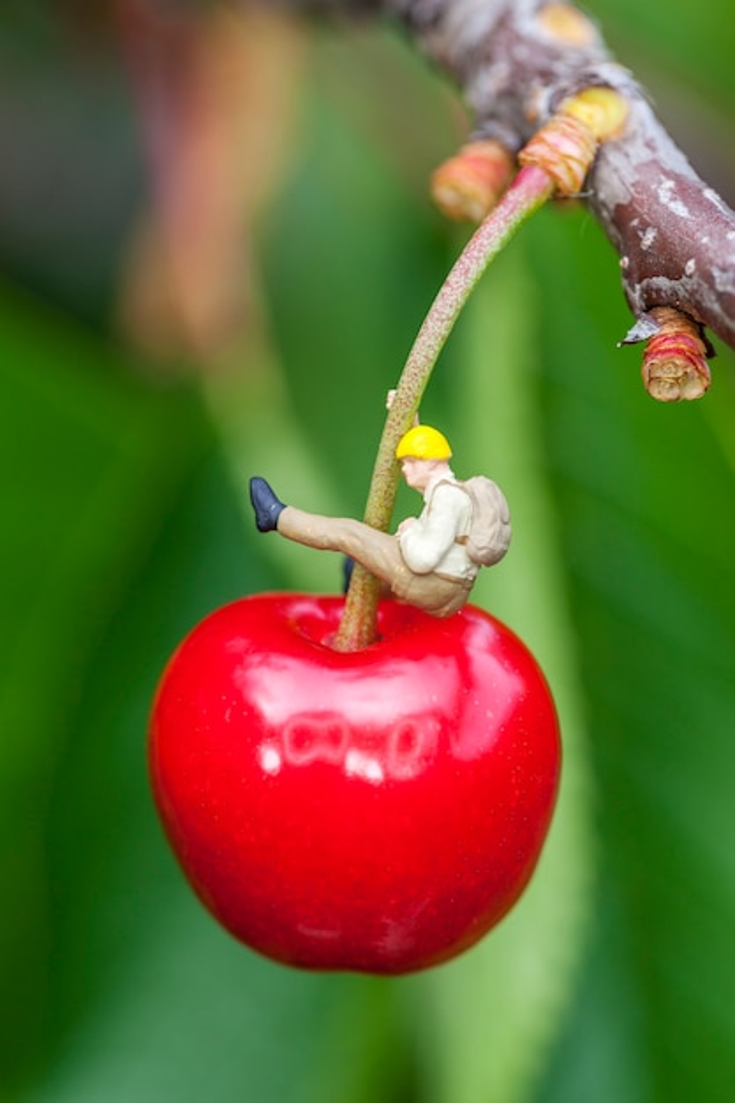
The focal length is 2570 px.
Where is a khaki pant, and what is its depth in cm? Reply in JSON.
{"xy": [376, 559], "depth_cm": 15.6}
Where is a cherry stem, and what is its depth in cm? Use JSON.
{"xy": [418, 381], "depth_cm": 15.2}
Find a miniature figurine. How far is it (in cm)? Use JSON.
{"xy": [418, 541], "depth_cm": 15.4}
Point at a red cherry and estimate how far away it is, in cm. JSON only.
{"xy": [355, 781], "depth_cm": 15.8}
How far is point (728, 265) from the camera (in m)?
0.143
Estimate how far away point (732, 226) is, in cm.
14.5
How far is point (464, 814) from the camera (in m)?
0.161
